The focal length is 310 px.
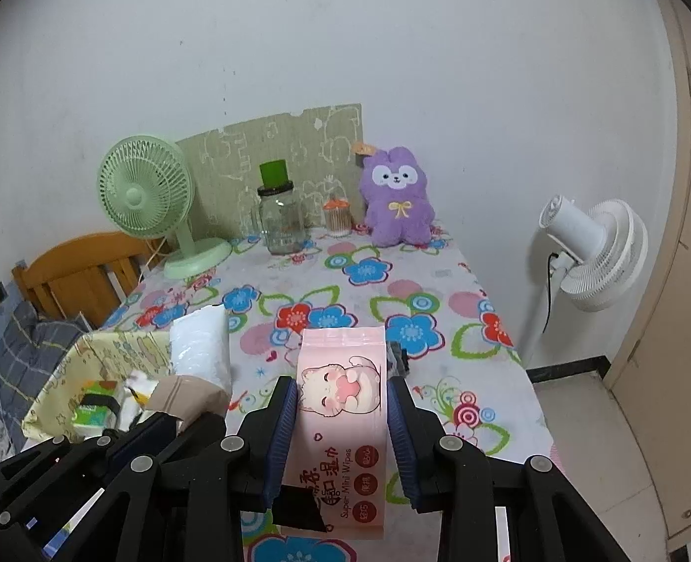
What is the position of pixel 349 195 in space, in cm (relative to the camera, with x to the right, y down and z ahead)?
(0.9, -20.1, 69.9)

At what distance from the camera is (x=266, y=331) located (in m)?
0.410

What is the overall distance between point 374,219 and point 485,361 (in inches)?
14.19

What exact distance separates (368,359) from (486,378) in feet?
0.771

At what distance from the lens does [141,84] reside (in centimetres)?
52.3

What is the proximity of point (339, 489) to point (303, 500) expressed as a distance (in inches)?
0.59

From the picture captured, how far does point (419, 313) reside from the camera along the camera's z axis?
1.342 feet

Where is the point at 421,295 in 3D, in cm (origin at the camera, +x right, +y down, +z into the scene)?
(11.3, 2.1, 44.5)

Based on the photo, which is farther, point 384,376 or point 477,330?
point 477,330

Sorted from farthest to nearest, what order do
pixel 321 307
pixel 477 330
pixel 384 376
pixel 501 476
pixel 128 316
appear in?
pixel 128 316 → pixel 321 307 → pixel 477 330 → pixel 384 376 → pixel 501 476

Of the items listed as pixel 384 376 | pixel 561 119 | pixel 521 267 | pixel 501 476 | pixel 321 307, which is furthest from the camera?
pixel 521 267

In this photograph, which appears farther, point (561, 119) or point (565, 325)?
point (565, 325)

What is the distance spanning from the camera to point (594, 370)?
1.025 m

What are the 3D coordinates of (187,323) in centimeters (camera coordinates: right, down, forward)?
(-8.9, 2.3, 15.4)

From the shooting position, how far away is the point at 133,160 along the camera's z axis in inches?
16.70

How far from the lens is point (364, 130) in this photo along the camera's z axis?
2.037 feet

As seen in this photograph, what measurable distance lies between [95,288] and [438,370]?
1080 mm

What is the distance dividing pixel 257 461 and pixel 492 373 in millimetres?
305

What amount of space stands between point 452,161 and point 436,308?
0.412 meters

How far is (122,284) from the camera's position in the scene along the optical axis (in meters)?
0.791

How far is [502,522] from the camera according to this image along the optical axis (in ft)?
0.463

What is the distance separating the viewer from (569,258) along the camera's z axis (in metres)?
0.576

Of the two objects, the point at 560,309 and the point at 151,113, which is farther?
the point at 560,309
